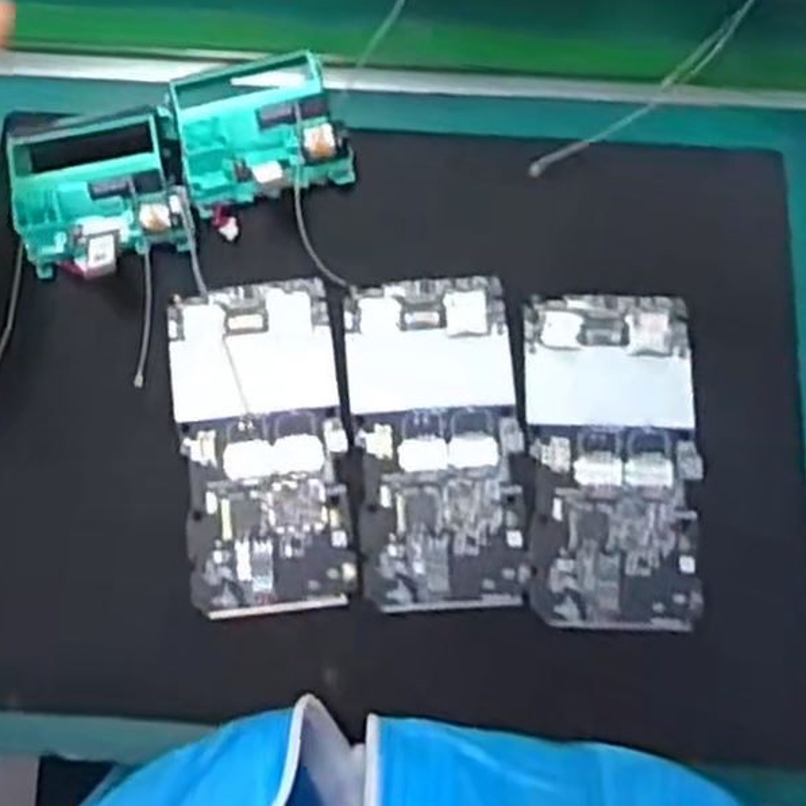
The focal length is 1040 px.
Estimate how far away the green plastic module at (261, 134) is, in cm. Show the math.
Endpoints: (180, 166), (342, 128)
Actual size ~ 7.0 cm
Apparent size = sqrt((342 - 180)**2 + (166 - 128)**2) = 166 px
Depth = focal length * actual size / apparent size = 1040 * 7.0 / 166 = 43.9 cm
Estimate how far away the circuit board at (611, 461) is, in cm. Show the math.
Endpoints: (605, 293), (618, 629)
Actual size ~ 13.5 cm
Apparent size = sqrt((618 - 605)**2 + (629 - 293)**2) = 336 px
Depth = focal length * actual size / apparent size = 1040 * 13.5 / 336 = 41.8 cm
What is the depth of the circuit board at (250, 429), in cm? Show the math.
Endpoints: (244, 285), (277, 613)
Actual size ~ 13.4 cm
Apparent size = sqrt((277 - 244)**2 + (613 - 285)**2) = 330 px
Depth = focal length * actual size / apparent size = 1040 * 13.4 / 330 = 42.2 cm
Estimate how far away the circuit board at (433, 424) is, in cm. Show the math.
Endpoints: (423, 280), (452, 611)
Actual size ~ 13.5 cm
Apparent size = sqrt((452 - 423)**2 + (611 - 280)**2) = 332 px
Depth = focal length * actual size / apparent size = 1040 * 13.5 / 332 = 42.3 cm
